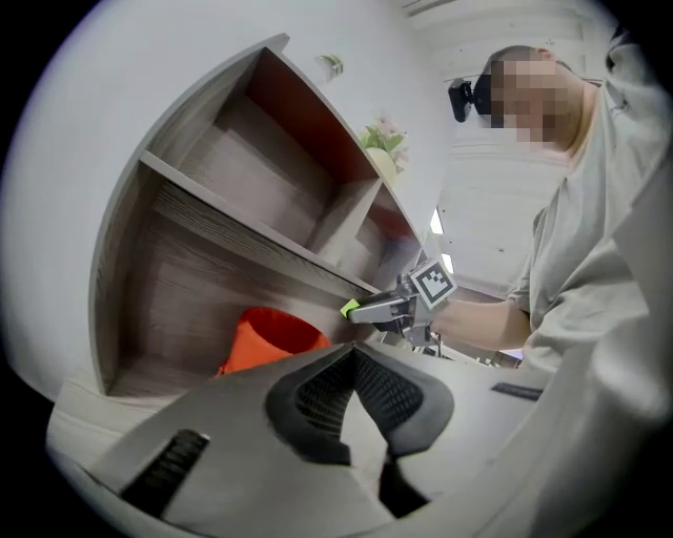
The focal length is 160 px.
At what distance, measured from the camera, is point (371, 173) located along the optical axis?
296 mm

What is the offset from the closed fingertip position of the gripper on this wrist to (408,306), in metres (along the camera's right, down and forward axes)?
(0.097, 0.013, 0.134)

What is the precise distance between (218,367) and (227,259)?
10.31 inches

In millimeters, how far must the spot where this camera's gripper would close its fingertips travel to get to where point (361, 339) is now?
466

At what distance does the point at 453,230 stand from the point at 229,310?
355.3cm

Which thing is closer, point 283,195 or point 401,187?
point 283,195

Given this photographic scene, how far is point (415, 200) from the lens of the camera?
67.9 cm

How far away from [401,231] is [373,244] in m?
0.104

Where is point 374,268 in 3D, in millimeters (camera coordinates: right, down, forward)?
(114, 11, 578)

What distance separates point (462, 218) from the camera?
7.649 feet

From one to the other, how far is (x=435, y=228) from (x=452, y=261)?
2085 millimetres

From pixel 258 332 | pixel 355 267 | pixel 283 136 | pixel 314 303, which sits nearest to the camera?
pixel 283 136

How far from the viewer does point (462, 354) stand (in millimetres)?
1847

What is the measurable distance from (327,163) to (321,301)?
0.357 metres

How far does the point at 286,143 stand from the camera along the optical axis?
0.895 ft

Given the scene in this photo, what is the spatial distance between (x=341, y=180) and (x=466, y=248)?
150.25 inches

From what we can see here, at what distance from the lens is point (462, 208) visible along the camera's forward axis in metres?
2.149

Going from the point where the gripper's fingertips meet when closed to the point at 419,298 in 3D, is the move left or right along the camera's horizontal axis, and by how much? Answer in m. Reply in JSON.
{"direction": "right", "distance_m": 0.110}

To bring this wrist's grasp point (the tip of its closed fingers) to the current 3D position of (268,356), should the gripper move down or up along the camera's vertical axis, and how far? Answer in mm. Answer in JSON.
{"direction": "down", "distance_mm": 79}

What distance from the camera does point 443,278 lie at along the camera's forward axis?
0.772 ft

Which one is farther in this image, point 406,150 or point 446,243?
point 446,243

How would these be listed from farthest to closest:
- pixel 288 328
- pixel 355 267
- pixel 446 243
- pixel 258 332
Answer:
1. pixel 446 243
2. pixel 355 267
3. pixel 288 328
4. pixel 258 332

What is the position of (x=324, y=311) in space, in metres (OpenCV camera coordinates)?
(-0.059, 0.139, 0.466)

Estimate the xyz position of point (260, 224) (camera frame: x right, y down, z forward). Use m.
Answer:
(-0.101, -0.050, 0.175)

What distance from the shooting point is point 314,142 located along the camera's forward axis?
0.270 meters

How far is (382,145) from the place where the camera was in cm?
31.8

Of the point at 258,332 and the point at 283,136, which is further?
the point at 258,332
